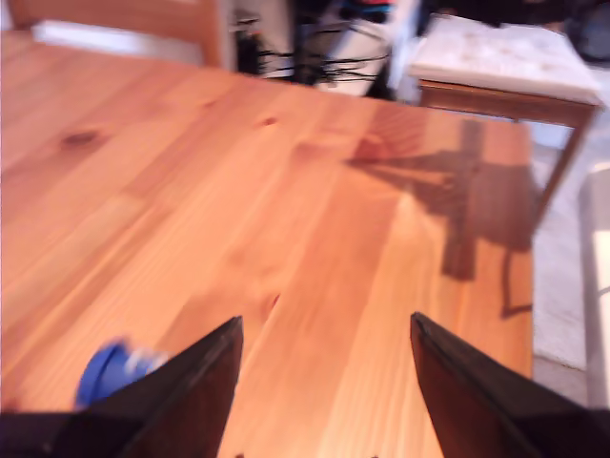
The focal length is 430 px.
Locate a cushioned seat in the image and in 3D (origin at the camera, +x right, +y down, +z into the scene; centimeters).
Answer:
[506, 61], at (53.5, -44.3, 115.1)

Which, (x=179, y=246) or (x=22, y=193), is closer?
(x=179, y=246)

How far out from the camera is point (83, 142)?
34.9 cm

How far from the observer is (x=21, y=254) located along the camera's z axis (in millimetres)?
260

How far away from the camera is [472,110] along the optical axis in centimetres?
116.6

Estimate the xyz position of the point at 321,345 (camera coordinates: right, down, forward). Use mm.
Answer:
(9, 58, 217)

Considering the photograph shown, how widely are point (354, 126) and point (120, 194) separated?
19.4cm

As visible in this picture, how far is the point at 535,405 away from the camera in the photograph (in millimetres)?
78

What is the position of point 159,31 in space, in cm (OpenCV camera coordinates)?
(-17.3, -23.7, 52.3)

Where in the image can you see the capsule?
(110, 367)

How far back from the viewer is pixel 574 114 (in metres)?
1.085

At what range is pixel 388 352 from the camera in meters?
0.215

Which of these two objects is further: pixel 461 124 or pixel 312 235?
pixel 461 124

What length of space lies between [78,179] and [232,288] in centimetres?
15.7

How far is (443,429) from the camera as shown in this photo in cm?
10.6

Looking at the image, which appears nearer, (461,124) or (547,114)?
(461,124)

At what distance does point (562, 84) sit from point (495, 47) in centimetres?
24.6

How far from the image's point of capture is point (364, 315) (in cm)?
23.1

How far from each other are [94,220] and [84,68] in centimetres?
24.9
